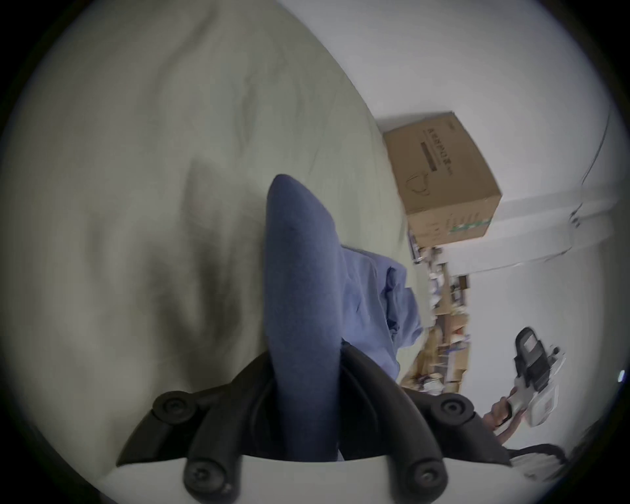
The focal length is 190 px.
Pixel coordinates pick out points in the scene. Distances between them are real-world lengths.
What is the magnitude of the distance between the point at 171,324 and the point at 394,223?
543mm

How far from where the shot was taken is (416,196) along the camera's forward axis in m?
0.76

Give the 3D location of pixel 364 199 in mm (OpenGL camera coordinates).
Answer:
(84, 92, -305)

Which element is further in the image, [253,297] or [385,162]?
[385,162]

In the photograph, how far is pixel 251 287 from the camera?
10.5 cm

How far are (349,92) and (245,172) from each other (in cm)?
64.4

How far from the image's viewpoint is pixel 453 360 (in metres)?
1.93

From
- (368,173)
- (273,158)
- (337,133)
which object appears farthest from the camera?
(368,173)

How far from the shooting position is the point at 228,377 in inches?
3.24

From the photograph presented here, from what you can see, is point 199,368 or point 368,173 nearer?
point 199,368

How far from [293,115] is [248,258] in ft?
0.55

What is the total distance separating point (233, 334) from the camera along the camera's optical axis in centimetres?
9.1

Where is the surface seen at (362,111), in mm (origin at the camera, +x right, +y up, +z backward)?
(185, 554, -577)

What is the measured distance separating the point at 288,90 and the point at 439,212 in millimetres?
802

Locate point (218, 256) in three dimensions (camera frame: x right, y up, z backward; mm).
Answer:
(-52, -2, -91)

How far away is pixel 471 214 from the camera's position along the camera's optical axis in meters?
0.68

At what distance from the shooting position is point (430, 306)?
0.67 metres

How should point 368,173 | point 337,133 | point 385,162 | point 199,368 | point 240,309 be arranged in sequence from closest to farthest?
point 199,368
point 240,309
point 337,133
point 368,173
point 385,162

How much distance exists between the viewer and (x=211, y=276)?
8.7 cm

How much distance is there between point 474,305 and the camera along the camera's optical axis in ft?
7.11

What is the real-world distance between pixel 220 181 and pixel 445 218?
3.129ft

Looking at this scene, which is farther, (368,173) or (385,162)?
(385,162)

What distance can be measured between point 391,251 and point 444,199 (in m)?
0.53
